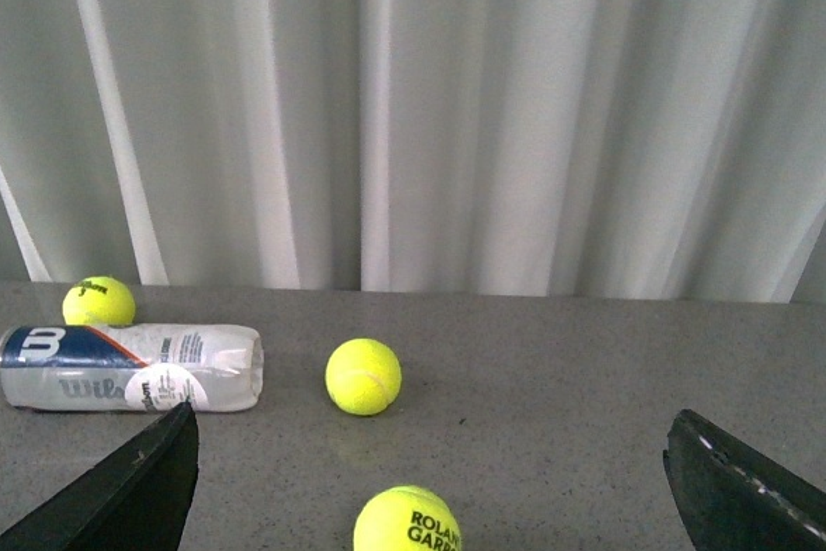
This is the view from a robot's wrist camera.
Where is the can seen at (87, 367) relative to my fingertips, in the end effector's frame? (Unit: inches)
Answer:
Left by 10.0 in, down by 8.6 in and forward by 11.8 in.
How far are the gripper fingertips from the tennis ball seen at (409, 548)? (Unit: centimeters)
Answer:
Approx. 25.9 cm.
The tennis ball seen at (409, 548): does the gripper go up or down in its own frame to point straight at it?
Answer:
Down.
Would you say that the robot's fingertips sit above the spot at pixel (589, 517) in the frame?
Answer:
Yes.
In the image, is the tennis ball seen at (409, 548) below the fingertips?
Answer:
Yes.
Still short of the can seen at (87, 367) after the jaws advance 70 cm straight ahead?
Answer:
No.
